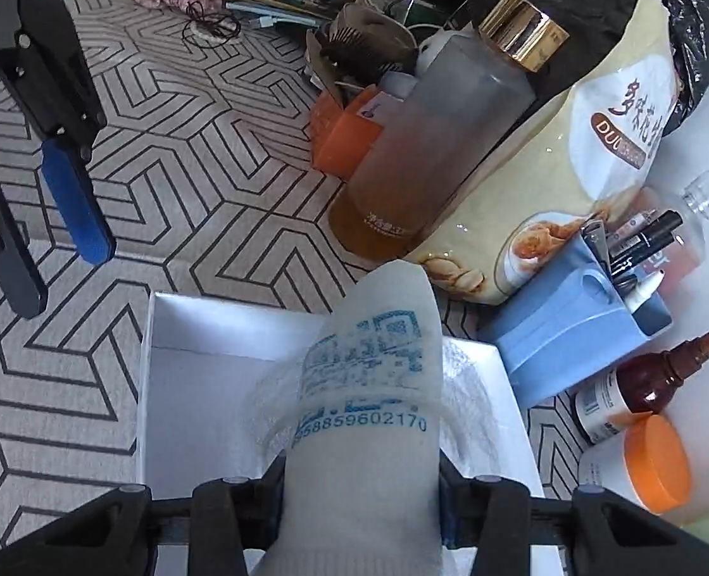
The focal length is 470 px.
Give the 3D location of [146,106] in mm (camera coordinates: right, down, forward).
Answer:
(-146, -132, 298)

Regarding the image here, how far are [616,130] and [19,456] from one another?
290 mm

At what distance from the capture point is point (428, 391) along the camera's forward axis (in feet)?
0.383

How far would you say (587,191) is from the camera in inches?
8.67

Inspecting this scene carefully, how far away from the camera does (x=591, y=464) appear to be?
275 mm

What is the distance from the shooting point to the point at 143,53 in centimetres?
33.7

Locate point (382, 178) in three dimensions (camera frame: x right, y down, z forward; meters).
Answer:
(0.016, -0.065, 0.276)

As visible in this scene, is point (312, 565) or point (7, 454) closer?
point (312, 565)

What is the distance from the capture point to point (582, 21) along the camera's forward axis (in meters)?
0.233

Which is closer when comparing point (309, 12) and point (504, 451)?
point (504, 451)

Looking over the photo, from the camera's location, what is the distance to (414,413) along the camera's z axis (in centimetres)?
11.0

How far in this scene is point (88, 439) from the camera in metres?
0.161

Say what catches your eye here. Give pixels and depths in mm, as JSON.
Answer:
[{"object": "shallow white cardboard box", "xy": [205, 331], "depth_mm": 192}]

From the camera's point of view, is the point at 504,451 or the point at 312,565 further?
the point at 504,451

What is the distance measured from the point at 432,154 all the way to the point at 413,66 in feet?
0.415

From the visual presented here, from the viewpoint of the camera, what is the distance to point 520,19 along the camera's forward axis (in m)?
0.199

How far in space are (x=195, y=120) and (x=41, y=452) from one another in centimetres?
24.4

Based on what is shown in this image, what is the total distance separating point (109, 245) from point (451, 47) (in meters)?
0.197
